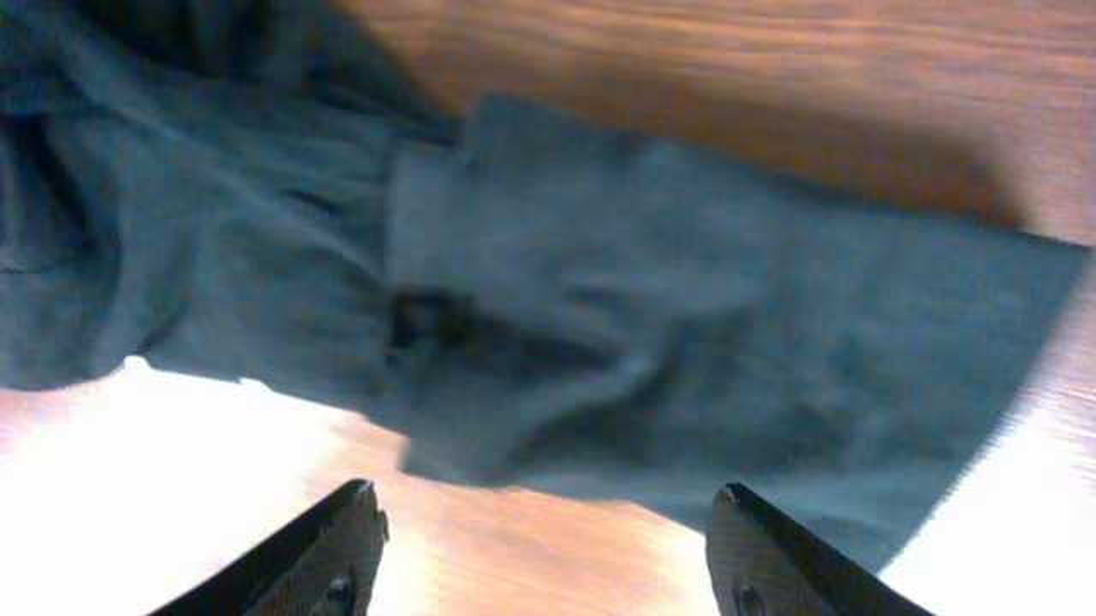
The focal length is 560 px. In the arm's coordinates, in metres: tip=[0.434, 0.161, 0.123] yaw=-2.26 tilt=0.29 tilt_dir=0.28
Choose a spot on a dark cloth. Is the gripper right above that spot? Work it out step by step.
Dark cloth: at (737, 325)
Where the gripper would land: (618, 328)
Error right in the image ≈ 0.040 m
Error up in the image ≈ 0.003 m
Image right, in the arm's axes = (cos(yaw), sin(yaw)) = (cos(-2.26), sin(-2.26)) = (-0.636, -0.772)
Image up, in the arm's axes = (-sin(yaw), cos(yaw)) = (0.772, -0.636)
Move = error right × image right + error up × image up = 0.040 × (-0.636, -0.772) + 0.003 × (0.772, -0.636) = (-0.023, -0.033) m
Target = tip + move = (0.434, 0.161) + (-0.023, -0.033) = (0.411, 0.128) m
Distance to move = √((-0.023)² + (-0.033)²) = 0.040 m
Lined up (within 0.02 m)? 0.040 ≥ 0.02, so no
